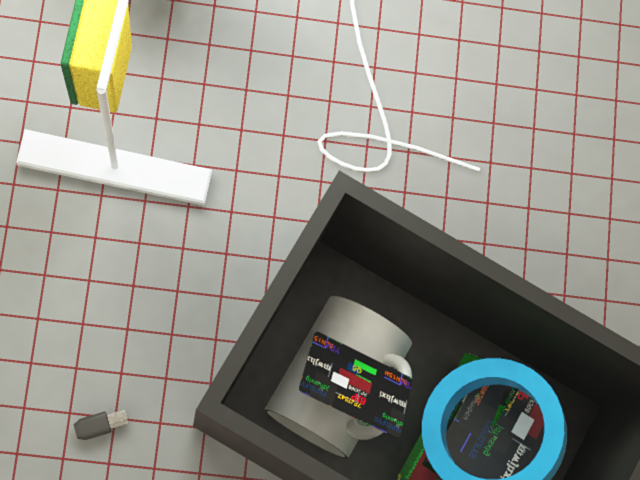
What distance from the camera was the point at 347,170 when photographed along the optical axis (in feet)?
3.590

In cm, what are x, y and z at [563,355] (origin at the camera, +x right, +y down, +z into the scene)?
(19.1, 9.1, 99.1)

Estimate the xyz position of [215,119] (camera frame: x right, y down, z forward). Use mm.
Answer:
(-90, -104, 1091)

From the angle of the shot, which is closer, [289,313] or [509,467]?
[509,467]

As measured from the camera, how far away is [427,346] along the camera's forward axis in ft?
3.497

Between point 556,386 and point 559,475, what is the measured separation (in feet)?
0.243

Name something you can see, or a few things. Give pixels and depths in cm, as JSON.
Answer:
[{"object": "plug", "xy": [99, 424], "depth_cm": 101.3}]

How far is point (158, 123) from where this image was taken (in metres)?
1.085

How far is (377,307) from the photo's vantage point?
106.8 centimetres

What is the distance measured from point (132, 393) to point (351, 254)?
0.702 ft

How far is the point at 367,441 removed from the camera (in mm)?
1043

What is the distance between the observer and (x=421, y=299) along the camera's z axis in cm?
106.9

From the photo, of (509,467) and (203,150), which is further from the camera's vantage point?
(203,150)

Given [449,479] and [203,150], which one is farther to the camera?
[203,150]

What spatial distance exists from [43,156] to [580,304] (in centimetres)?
47.4

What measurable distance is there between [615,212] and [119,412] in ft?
1.516

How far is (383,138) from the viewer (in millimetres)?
1101

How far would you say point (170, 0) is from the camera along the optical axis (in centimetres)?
111.0
